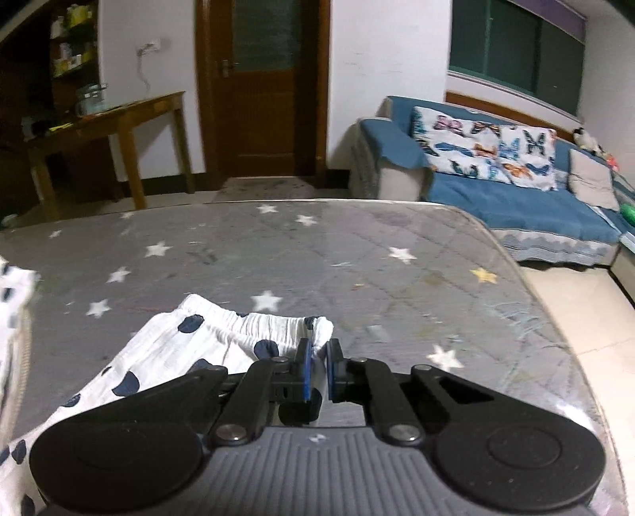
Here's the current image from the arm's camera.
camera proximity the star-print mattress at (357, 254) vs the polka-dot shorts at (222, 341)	the polka-dot shorts
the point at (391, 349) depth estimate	0.18 m
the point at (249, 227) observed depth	0.29 m
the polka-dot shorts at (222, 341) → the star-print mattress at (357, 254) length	0.14 m
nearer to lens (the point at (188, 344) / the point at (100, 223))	the point at (188, 344)
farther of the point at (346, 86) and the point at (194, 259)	the point at (346, 86)
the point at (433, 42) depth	1.32 m
